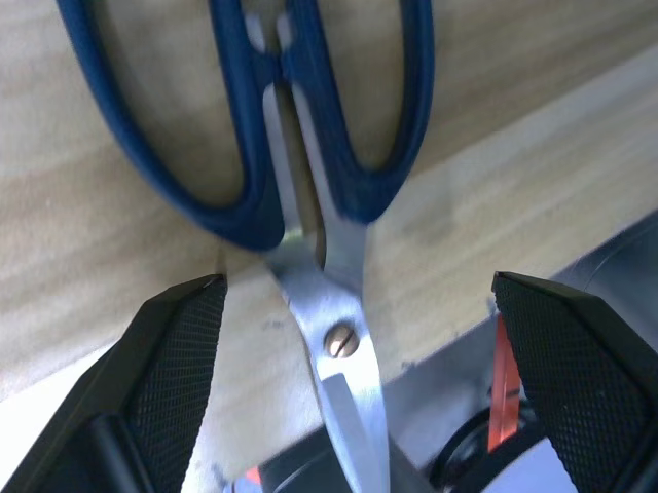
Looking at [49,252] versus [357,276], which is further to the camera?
[357,276]

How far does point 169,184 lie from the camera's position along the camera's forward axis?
0.095m

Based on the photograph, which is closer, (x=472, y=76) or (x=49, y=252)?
(x=49, y=252)

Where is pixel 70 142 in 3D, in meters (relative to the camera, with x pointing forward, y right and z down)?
(0.093, -0.060, -0.025)

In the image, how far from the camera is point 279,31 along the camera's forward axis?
0.100 metres

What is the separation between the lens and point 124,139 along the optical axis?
89mm

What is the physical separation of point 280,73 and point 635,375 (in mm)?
96

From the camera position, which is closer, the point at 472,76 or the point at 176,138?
the point at 176,138

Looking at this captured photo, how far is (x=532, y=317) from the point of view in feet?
0.286

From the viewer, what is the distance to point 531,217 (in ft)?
0.504

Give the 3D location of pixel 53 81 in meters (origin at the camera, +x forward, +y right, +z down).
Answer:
(0.090, -0.062, -0.038)

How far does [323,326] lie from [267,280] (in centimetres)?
2.1

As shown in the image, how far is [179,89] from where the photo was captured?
99mm

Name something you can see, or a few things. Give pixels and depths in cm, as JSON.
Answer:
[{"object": "scissors", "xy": [309, 153], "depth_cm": 10.8}]

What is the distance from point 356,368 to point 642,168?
0.148 m

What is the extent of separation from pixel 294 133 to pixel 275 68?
0.054 feet

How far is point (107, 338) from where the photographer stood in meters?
0.106

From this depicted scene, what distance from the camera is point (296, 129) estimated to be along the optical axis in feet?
0.352
